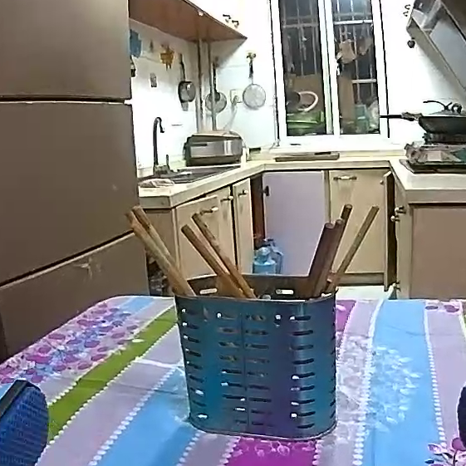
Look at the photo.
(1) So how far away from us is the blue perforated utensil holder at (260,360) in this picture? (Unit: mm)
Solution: ~440 mm
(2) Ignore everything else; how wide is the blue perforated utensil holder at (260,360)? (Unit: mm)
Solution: ~140 mm
